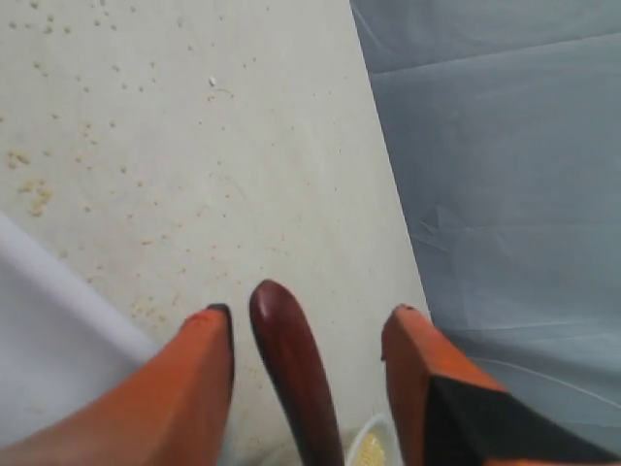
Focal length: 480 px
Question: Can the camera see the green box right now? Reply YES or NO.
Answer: NO

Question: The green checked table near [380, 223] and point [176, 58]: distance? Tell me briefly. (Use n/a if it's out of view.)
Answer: n/a

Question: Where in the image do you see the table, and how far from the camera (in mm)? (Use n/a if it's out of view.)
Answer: [195, 146], 174 mm

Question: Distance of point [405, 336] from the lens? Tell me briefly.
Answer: Relative to the camera, point [405, 336] sits at a depth of 107 mm.

